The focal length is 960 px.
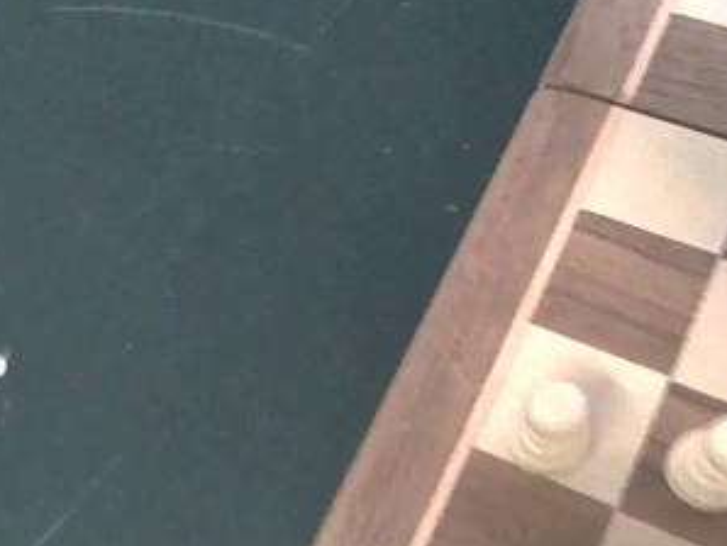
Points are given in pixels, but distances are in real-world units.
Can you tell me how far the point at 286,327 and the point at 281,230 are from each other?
28 mm

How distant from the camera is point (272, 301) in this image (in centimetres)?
24.4

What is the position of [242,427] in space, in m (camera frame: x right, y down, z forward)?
(-0.030, 0.038, 0.230)

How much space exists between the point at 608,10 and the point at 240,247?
10.6cm

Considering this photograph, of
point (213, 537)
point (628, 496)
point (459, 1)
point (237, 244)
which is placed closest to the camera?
point (628, 496)

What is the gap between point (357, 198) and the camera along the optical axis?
0.833 ft

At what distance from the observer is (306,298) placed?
9.57 inches

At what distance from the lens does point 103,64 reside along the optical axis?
283mm

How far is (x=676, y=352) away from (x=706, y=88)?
6.5 cm

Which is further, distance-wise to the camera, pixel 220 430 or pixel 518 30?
pixel 518 30

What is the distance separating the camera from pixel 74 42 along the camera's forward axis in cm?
28.8

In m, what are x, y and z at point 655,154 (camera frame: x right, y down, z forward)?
(0.064, -0.026, 0.221)

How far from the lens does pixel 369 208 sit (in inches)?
9.92

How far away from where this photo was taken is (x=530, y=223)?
217mm

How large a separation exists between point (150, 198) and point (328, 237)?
52mm

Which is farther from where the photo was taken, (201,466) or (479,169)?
(479,169)

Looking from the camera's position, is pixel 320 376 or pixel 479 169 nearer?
pixel 320 376

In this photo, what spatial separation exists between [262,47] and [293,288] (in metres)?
0.077

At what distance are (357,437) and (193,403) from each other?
1.65 inches

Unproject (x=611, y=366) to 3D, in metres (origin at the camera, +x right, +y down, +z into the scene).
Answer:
(0.051, 0.020, 0.202)

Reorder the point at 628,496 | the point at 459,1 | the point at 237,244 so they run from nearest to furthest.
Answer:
the point at 628,496 < the point at 237,244 < the point at 459,1

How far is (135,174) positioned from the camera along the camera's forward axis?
0.870ft

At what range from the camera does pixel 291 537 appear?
21.7 centimetres
